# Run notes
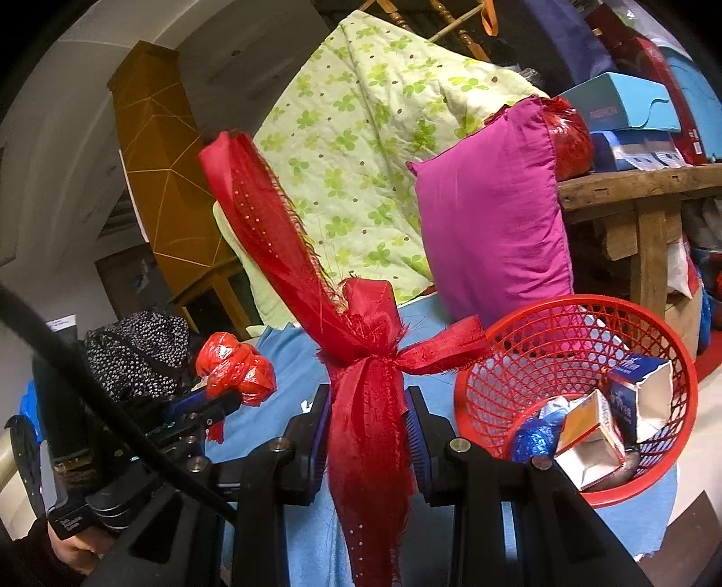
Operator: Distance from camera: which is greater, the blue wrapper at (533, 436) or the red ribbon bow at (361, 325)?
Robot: That would be the blue wrapper.
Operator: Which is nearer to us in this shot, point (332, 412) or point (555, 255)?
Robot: Point (332, 412) is closest.
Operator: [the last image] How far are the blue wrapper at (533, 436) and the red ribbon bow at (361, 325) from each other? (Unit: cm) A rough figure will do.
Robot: Approximately 22 centimeters.
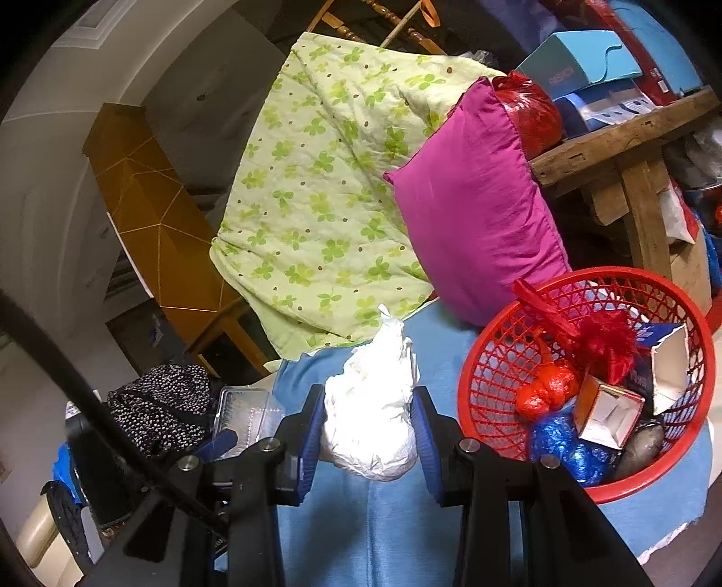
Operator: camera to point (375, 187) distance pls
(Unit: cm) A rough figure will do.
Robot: Looks like 94 centimeters.
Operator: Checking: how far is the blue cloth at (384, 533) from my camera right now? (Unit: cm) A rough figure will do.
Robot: Somewhere near 27 centimeters.
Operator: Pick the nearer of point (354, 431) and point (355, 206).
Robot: Closer: point (354, 431)
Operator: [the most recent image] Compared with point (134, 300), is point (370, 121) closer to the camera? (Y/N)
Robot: Y
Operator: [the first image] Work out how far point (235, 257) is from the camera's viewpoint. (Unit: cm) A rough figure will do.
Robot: The camera is 126 centimeters from point (235, 257).
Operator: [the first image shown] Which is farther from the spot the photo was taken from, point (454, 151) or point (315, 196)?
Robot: Probably point (315, 196).
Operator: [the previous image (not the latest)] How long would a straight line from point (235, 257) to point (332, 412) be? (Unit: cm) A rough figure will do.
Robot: approx 137 centimeters
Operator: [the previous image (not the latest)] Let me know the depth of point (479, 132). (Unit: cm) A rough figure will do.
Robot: Around 32 centimeters.
